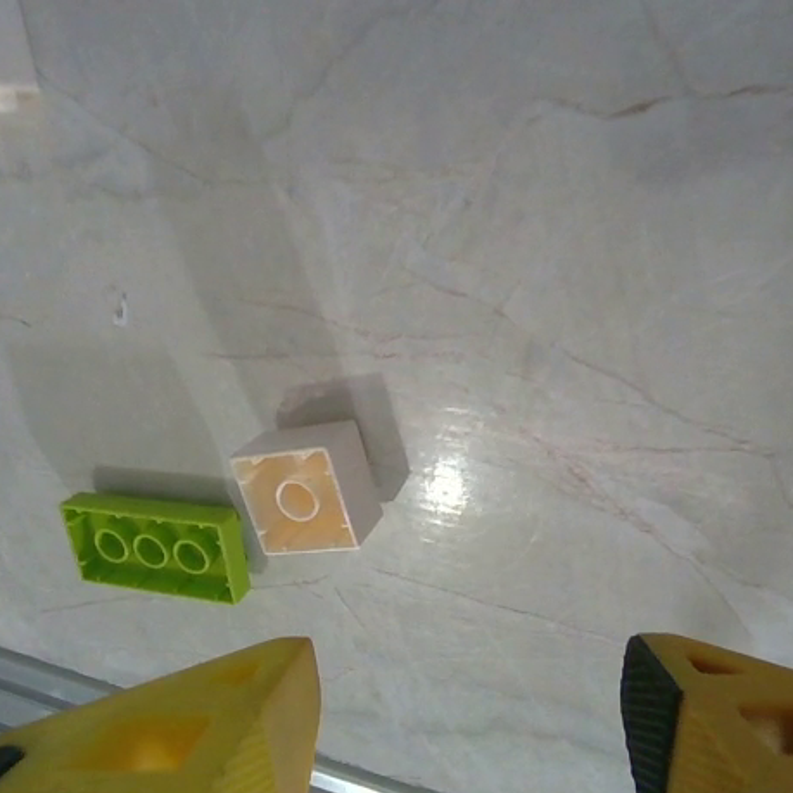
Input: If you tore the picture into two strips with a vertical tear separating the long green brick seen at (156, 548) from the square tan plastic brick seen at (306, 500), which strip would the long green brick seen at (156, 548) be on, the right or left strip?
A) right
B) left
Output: B)
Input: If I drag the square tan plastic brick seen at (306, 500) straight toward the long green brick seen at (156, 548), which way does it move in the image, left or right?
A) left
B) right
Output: A)
